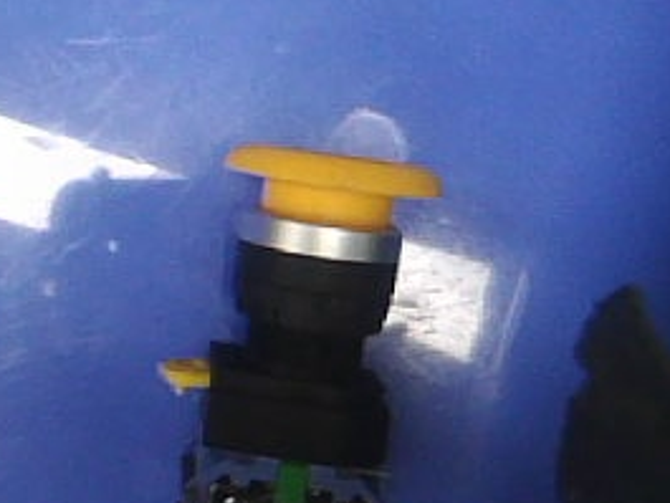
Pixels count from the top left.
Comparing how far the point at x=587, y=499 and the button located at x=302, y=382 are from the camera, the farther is the button located at x=302, y=382.
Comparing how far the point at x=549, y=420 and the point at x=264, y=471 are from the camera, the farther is the point at x=549, y=420.
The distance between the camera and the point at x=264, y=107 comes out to 0.25m.
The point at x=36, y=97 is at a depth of 0.24m.
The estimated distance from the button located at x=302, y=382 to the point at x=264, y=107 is 0.06m.
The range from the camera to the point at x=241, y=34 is 0.25m.
